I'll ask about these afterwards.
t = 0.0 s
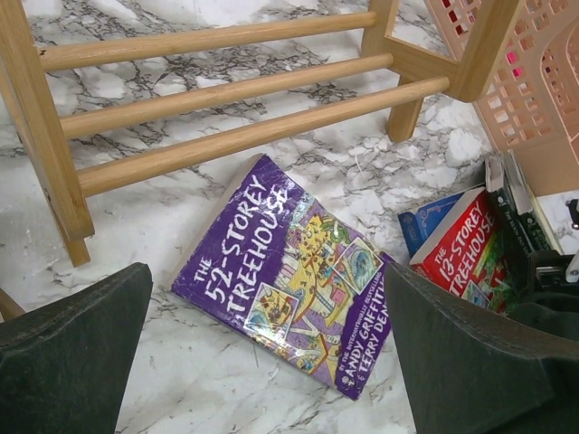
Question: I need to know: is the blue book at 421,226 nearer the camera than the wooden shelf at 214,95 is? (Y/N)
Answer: N.

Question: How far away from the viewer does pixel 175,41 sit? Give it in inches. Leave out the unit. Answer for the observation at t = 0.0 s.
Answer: 11.3

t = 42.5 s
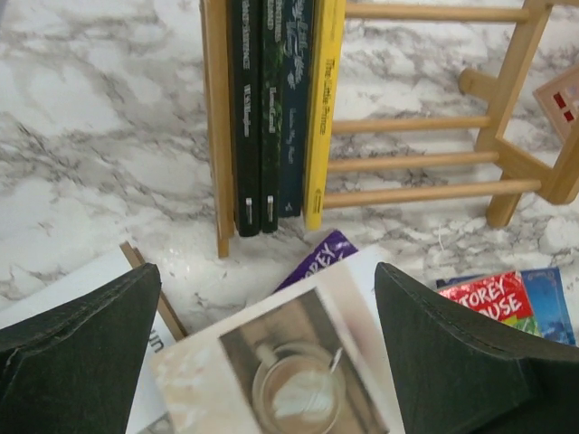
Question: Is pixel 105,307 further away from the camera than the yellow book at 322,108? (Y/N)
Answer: N.

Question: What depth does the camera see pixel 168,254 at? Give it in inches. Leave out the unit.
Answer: 16.3

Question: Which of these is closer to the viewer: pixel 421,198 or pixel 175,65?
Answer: pixel 421,198

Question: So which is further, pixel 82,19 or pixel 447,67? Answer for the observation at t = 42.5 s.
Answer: pixel 447,67

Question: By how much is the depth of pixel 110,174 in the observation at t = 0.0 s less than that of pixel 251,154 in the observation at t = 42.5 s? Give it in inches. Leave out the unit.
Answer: 2.4

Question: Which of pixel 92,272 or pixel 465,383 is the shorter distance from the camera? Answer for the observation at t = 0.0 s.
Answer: pixel 465,383

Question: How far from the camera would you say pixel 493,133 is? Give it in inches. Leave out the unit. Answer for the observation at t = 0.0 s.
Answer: 21.5

